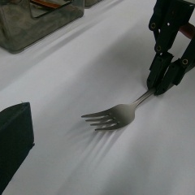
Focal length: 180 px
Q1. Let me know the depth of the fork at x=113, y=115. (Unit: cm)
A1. 16.9 centimetres, roughly.

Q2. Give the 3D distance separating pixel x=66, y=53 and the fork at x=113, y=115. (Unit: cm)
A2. Looks like 11.2 centimetres.

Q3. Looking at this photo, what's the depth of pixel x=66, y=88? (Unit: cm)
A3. Looks like 19.1 centimetres.

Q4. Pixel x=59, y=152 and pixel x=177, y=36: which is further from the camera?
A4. I'd go with pixel x=177, y=36.

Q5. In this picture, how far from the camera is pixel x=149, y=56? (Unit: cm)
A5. Looks like 24.6 centimetres.

